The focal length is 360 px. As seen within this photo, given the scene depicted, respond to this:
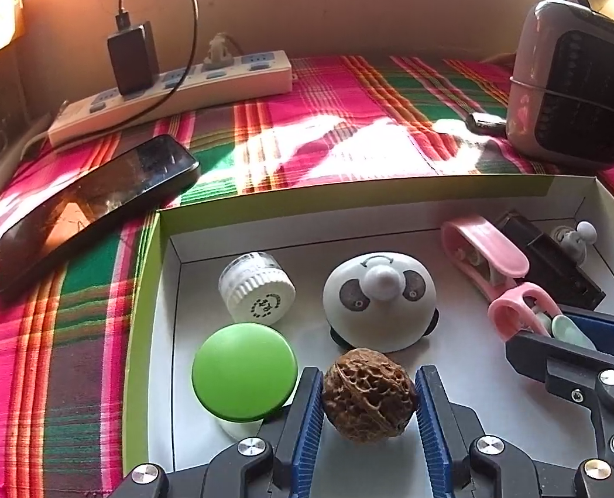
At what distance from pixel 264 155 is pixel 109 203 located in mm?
108

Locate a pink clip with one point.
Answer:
[483,251]

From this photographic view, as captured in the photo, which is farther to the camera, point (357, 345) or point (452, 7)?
point (452, 7)

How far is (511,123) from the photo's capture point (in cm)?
23.0

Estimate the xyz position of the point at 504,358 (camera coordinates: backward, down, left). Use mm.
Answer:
(-130, 45, -82)

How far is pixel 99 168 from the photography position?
0.236 m

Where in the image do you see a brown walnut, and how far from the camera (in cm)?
(370,400), 9.9 cm

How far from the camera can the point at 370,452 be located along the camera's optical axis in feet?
0.362

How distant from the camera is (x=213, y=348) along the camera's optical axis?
10.7 centimetres

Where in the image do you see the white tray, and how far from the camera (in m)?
(140, 298), 0.122 m

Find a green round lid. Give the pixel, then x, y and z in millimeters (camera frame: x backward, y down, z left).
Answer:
(244,371), at (-102, 36, 19)

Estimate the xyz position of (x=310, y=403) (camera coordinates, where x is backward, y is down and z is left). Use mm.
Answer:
(-97, 44, 0)

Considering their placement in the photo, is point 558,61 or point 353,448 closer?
point 353,448

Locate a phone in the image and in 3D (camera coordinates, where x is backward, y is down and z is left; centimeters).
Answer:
(93, 204), at (-20.5, -3.1, 14.0)

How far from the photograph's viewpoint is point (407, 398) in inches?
3.88

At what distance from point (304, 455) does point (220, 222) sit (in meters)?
0.111

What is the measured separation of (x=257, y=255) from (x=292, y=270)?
3.0 centimetres

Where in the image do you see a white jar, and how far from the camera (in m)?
(257, 287), 0.131 m

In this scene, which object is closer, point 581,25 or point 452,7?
point 581,25

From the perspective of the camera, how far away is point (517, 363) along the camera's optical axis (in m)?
0.117

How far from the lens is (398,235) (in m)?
0.178

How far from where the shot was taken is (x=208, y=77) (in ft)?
1.001

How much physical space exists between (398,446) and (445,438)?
0.148ft
